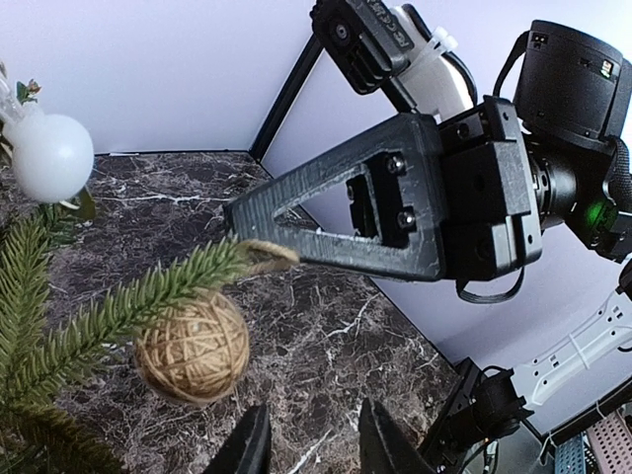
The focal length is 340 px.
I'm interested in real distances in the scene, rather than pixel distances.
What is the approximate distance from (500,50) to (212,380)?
2.250 feet

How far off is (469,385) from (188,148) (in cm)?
78.7

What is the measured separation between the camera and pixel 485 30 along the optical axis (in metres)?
0.51

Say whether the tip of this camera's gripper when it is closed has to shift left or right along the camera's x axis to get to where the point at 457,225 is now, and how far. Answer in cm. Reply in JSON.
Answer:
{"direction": "right", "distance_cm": 5.3}

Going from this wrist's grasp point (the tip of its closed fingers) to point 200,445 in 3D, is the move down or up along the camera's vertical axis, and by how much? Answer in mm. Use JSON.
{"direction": "down", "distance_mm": 159}

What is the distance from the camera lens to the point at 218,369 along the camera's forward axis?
10.9 centimetres

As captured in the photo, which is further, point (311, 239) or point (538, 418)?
point (538, 418)

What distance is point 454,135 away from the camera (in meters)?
0.12

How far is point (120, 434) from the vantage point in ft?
0.84

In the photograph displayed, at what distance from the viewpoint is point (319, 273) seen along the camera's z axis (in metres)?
0.61

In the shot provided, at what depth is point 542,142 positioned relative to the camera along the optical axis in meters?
0.15

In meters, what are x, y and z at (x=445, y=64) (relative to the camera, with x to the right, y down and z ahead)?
(0.062, -0.079, 0.131)

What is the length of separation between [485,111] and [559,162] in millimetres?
88

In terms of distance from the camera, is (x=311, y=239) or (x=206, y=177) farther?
(x=206, y=177)

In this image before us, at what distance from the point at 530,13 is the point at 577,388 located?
745 mm

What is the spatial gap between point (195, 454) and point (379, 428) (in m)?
0.30

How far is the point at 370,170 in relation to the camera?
0.13 meters

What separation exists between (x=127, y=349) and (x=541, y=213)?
1.294 ft

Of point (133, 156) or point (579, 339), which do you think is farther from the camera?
point (133, 156)

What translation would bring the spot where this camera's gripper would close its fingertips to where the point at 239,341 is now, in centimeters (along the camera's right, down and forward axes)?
(-2.7, -1.6, 2.6)

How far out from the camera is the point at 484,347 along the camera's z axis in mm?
629

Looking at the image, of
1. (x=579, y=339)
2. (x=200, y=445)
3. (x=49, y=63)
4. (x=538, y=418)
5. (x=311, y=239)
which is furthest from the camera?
(x=538, y=418)

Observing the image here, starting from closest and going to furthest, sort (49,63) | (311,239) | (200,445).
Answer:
(311,239), (200,445), (49,63)

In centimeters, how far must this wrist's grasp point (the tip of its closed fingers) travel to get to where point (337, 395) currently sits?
37.2

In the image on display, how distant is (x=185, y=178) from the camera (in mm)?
618

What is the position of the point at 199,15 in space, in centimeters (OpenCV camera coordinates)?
(-19.5, -40.4, 50.1)

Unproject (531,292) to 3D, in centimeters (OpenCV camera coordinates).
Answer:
(43.7, 10.6, 55.6)
